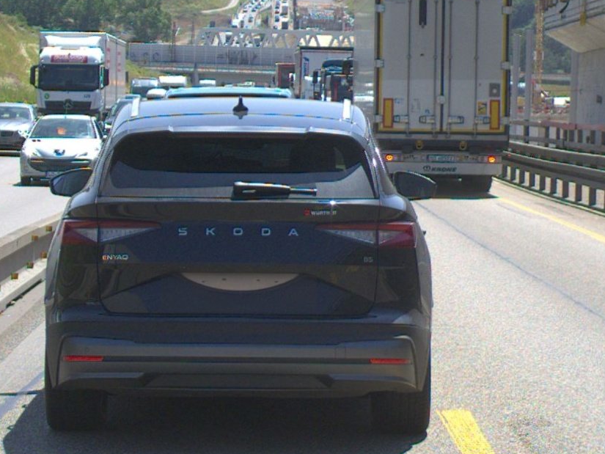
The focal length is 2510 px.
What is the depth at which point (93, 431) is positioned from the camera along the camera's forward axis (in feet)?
37.6

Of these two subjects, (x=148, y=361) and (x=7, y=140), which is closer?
(x=148, y=361)

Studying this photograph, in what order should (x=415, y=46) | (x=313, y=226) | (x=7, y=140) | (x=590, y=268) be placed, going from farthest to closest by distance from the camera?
(x=7, y=140) → (x=415, y=46) → (x=590, y=268) → (x=313, y=226)

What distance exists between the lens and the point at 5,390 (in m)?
13.9

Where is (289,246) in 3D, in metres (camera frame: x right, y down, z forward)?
(-0.06, 0.08, 10.80)

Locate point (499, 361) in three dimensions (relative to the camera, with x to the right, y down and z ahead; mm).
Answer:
(1237, 842, 15822)

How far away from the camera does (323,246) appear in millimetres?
10838

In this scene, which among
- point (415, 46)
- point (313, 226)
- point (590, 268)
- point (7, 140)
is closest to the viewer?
point (313, 226)

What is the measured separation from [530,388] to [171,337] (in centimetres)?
405

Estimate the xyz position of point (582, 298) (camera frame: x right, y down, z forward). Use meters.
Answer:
(2.40, 0.61, 21.51)

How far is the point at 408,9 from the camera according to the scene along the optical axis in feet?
155

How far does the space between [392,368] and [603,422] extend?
2.30 m

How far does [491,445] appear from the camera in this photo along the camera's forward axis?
11712 mm

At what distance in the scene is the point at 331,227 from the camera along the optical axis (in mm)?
10836

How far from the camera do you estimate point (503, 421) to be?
12777 millimetres

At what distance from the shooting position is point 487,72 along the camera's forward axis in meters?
47.6

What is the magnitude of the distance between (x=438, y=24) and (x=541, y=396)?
3388 centimetres

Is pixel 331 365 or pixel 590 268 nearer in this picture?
pixel 331 365

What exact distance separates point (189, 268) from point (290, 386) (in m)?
0.67

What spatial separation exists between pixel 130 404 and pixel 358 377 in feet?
3.48

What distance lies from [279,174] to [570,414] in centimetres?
291

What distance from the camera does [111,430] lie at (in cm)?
1153
